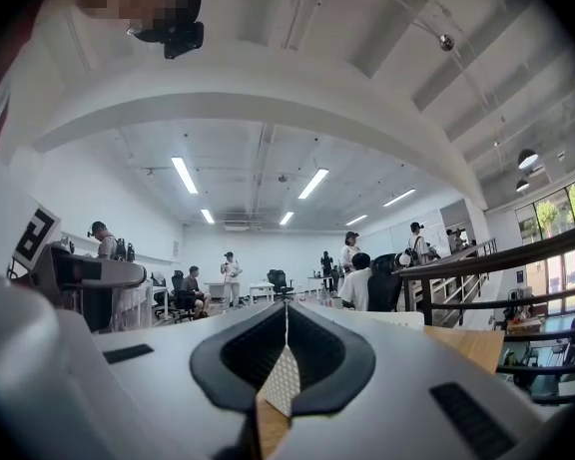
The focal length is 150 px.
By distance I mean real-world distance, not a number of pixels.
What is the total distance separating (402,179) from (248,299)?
7150mm

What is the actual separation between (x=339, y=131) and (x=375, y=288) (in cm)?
134.0

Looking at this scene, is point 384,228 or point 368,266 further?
point 384,228

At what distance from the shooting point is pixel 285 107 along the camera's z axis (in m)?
0.873

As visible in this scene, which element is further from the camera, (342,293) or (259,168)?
(259,168)

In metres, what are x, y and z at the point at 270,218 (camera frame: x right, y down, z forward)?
(-0.712, -0.490, 6.102)

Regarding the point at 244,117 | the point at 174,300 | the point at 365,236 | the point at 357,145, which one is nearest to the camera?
the point at 244,117

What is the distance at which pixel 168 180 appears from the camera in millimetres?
3228

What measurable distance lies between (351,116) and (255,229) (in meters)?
5.416

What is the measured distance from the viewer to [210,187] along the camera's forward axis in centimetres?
394.8

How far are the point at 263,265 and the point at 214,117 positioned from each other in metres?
5.447

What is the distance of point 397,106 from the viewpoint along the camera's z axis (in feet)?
5.183

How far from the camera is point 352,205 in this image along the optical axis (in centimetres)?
615.4

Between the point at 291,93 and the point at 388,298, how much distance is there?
1.847m

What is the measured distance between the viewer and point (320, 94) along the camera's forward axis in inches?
38.08

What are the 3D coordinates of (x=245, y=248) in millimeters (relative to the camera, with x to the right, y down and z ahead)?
(-1679, 755, 5827)

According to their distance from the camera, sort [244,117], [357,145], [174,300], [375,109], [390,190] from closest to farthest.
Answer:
[244,117]
[375,109]
[174,300]
[357,145]
[390,190]

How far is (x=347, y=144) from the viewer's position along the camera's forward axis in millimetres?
3053

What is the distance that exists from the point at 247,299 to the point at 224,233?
2736 millimetres

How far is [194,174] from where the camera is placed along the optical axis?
3.268 m

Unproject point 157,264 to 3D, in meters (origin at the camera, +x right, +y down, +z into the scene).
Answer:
(-3.989, 1.086, 3.726)

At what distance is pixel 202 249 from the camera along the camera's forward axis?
5.477 meters

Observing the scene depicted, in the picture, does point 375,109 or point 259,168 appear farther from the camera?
point 259,168
